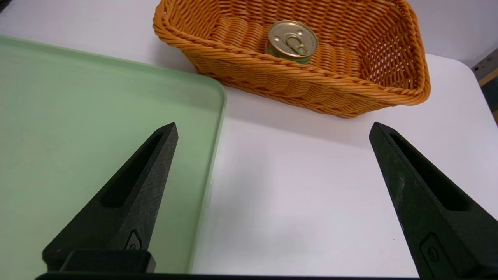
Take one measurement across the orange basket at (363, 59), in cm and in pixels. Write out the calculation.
Actual size ≈ 26.7 cm
Edges: (188, 58), (425, 58)
Apparent size = 425 − 188 = 237 px
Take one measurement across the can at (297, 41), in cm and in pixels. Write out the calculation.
Actual size ≈ 6.6 cm
Edges: (267, 33), (317, 47)
Apparent size = √((317 − 267)² + (47 − 33)²) = 52 px
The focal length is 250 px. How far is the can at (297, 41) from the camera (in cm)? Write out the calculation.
Depth = focal length × actual size ÷ apparent size = 250 × 6.6 ÷ 52 = 31.7 cm
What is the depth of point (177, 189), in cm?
25.6
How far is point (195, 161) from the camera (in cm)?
27.4
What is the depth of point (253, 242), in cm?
24.4
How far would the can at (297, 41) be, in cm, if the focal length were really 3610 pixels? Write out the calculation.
Depth = focal length × actual size ÷ apparent size = 3610 × 6.6 ÷ 52 = 458.2 cm
